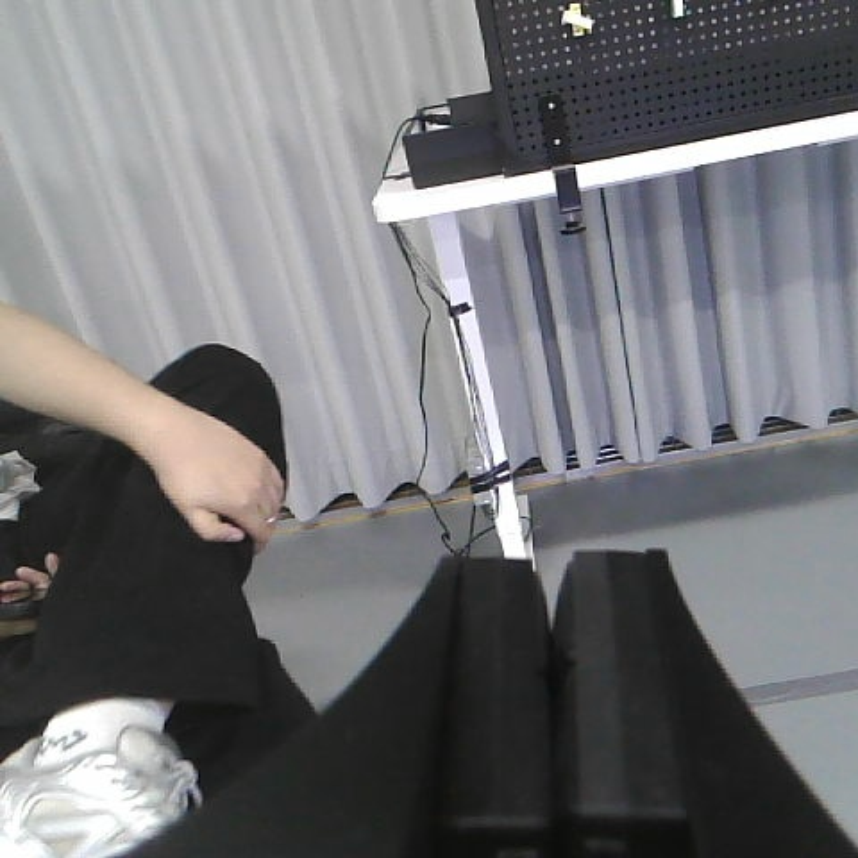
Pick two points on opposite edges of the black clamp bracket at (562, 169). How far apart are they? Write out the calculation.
Real size ≈ 17.7 cm
Edge pixels: (548, 95), (575, 233)
Size in the image = sqrt((575 - 548)^2 + (233 - 95)^2) = 141 px
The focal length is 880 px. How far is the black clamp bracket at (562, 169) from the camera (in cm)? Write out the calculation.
Depth = focal length * real size / size in the image = 880 * 17.7 / 141 = 110.5 cm
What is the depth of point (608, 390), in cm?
202.2
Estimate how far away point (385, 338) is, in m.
1.947
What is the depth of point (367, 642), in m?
1.633
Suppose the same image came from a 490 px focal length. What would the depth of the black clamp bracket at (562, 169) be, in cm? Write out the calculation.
Depth = focal length * real size / size in the image = 490 * 17.7 / 141 = 61.5 cm
